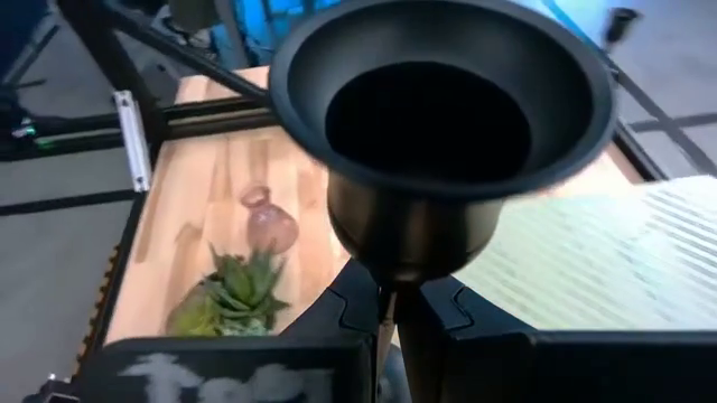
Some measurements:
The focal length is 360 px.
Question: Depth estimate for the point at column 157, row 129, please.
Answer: I'd say 23.7 inches.

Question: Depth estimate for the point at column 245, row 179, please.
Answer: I'd say 22.0 inches.

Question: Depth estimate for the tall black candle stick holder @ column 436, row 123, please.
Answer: I'd say 3.4 inches.

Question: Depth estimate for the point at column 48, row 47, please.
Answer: I'd say 100.2 inches.

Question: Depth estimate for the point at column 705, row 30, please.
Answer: I'd say 83.5 inches.

